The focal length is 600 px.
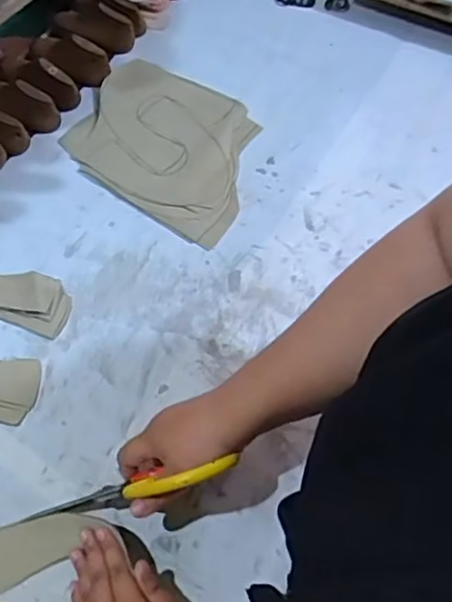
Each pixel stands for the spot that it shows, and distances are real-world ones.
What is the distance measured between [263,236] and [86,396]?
0.286m

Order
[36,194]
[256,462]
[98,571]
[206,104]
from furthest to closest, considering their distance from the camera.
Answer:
1. [206,104]
2. [36,194]
3. [256,462]
4. [98,571]

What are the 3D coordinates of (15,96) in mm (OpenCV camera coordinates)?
(-282, -275, 761)

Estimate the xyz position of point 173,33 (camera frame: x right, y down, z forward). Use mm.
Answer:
(-81, -402, 880)

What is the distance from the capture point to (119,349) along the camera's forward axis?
0.661 m

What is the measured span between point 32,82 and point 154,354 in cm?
40.7

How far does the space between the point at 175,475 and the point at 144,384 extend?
0.157 metres

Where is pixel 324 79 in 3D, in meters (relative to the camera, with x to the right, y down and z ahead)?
(0.135, -0.320, 0.882)

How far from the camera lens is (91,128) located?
0.802 metres

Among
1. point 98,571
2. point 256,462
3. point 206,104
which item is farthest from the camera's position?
point 206,104

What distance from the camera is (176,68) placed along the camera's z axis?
0.854 meters

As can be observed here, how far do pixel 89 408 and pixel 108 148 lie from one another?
0.353 m

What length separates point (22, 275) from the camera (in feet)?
2.239

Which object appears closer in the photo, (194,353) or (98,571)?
(98,571)

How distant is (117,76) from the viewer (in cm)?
84.2

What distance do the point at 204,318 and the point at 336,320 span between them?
231 millimetres

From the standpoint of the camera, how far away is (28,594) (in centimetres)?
54.3

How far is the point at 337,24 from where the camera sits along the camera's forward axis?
3.040 ft

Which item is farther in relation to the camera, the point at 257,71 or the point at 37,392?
the point at 257,71

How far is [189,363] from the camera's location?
0.665 metres

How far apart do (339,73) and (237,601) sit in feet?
2.276

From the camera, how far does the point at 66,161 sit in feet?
2.527

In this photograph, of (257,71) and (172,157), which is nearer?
(172,157)
